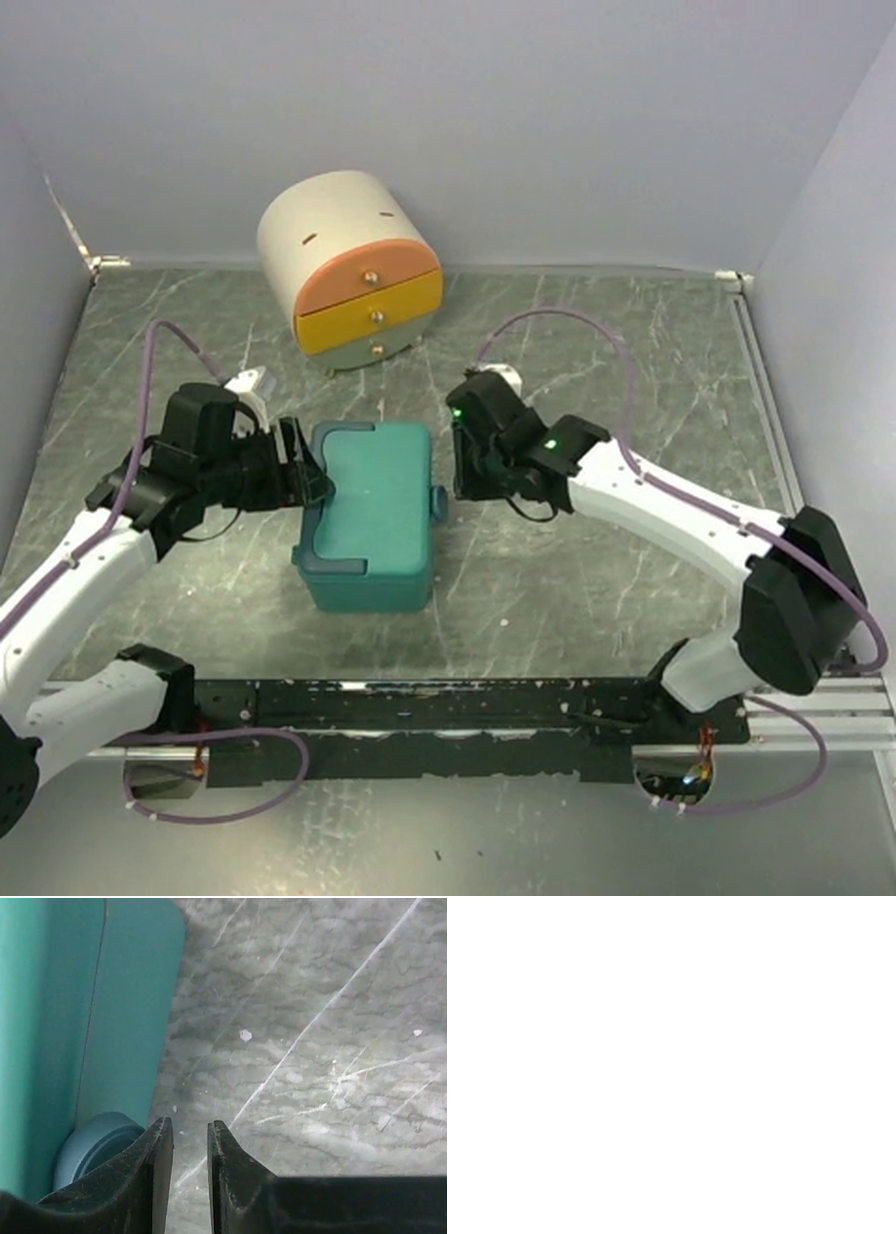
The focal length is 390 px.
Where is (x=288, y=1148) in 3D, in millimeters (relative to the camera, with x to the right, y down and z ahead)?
(42, 54, 252)

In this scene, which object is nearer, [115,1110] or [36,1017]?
[36,1017]

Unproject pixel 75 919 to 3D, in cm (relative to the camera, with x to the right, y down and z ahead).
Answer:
(-3.8, -3.7, 9.7)

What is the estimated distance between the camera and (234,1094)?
24.7 centimetres

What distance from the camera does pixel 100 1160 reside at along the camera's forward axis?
0.117m

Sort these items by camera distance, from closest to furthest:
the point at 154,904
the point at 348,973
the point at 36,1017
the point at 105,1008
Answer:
the point at 36,1017
the point at 105,1008
the point at 154,904
the point at 348,973

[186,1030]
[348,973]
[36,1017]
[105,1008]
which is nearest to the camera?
[36,1017]

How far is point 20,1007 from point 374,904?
0.623 ft

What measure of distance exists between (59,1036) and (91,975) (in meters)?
0.021

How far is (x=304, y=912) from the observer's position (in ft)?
0.704

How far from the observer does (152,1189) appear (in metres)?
0.090

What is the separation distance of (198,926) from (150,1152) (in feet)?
0.520

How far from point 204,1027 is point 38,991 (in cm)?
15.1

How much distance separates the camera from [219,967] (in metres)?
0.228

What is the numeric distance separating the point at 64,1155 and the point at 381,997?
18.6 centimetres

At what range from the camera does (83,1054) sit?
11.8 centimetres

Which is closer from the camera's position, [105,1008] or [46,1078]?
[46,1078]

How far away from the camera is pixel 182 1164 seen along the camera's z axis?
0.266m

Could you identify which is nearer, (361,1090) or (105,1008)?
(105,1008)

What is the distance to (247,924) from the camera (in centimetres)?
22.0

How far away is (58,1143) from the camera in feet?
0.379

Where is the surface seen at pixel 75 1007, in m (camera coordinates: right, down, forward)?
(-0.042, -0.016, 0.107)

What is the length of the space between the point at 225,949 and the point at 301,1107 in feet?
0.349
